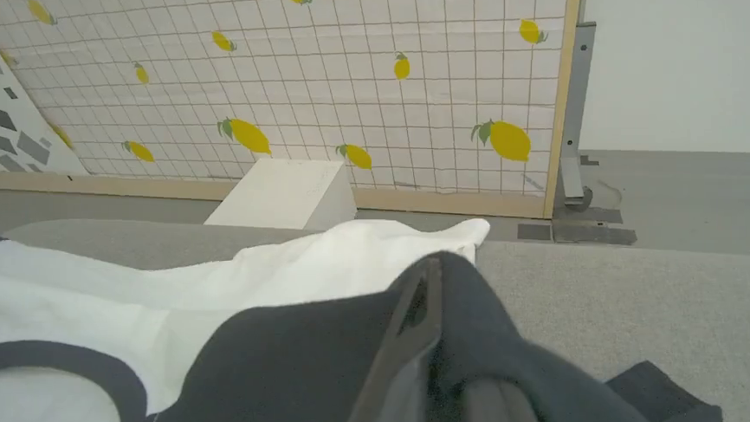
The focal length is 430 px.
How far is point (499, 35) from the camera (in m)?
0.729
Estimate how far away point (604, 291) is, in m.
0.365
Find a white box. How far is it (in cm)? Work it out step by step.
Location: (294, 195)
Edge pixels: (230, 191), (353, 197)
Apparent size = √((353 − 230)² + (197 − 191)²) = 123 px
True size ≈ 27.0 cm
Depth = focal length × true size ÷ apparent size = 430 × 27.0 ÷ 123 = 94.4 cm
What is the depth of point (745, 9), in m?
0.779
